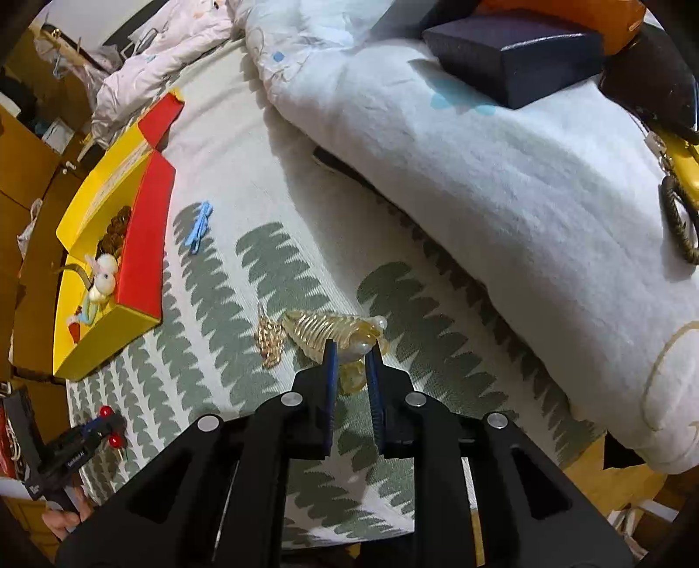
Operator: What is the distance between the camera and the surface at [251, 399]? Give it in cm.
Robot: 18 cm.
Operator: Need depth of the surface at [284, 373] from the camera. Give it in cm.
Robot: 18 cm.
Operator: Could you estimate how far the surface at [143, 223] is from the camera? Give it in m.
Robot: 0.23 m.
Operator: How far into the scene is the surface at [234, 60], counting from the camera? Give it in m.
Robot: 0.45 m.
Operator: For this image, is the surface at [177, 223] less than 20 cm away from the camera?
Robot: No.
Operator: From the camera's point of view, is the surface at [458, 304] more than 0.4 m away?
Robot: No.
